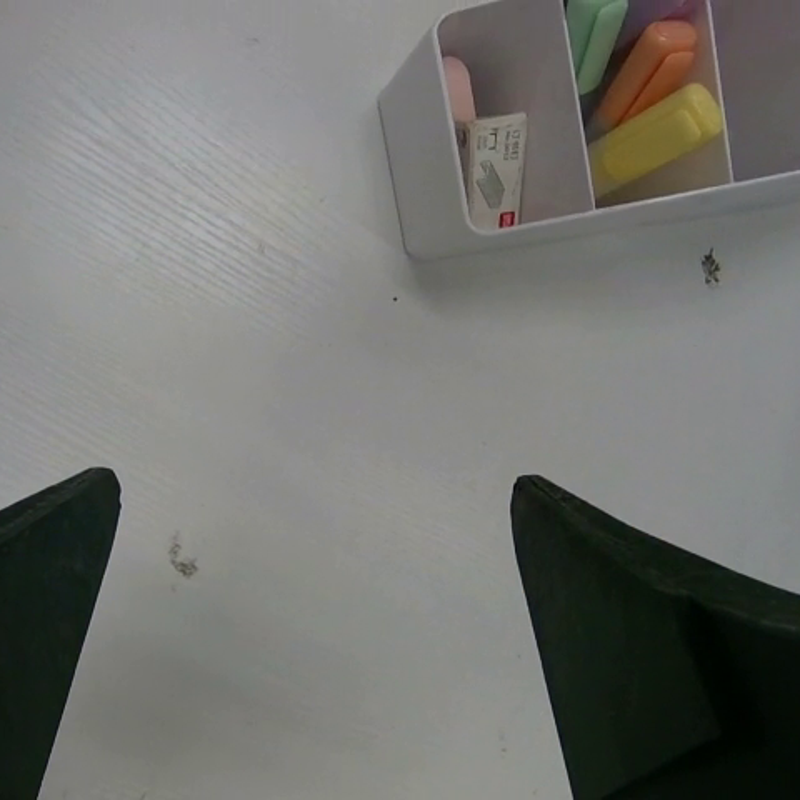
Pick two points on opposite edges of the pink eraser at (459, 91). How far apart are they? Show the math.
Real span ≈ 3.0 cm
Endpoints: (454, 57), (464, 123)
Span in the image = √((464 - 454)² + (123 - 57)²) = 67 px
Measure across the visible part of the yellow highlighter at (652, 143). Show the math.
Real span ≈ 2.3 cm
Endpoints: (636, 117), (665, 164)
Span in the image = √((665 - 636)² + (164 - 117)²) = 55 px
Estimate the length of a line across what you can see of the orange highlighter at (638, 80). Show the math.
Real span ≈ 2.1 cm
Endpoints: (621, 70), (664, 96)
Span in the image = √((664 - 621)² + (96 - 70)²) = 50 px
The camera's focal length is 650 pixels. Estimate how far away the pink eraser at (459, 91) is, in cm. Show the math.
Distance = focal length × real span / span in the image = 650 × 3.0 / 67 = 29.1 cm
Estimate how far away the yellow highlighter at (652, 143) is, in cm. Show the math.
Distance = focal length × real span / span in the image = 650 × 2.3 / 55 = 27.2 cm
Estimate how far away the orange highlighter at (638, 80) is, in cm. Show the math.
Distance = focal length × real span / span in the image = 650 × 2.1 / 50 = 27.3 cm
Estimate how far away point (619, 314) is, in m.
0.381
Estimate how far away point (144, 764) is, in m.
0.313
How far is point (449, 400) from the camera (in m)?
0.352
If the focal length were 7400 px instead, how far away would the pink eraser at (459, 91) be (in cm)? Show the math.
Distance = focal length × real span / span in the image = 7400 × 3.0 / 67 = 331.3 cm
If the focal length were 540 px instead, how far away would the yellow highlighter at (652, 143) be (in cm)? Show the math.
Distance = focal length × real span / span in the image = 540 × 2.3 / 55 = 22.6 cm
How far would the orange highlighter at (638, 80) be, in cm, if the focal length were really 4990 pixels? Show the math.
Distance = focal length × real span / span in the image = 4990 × 2.1 / 50 = 209.6 cm
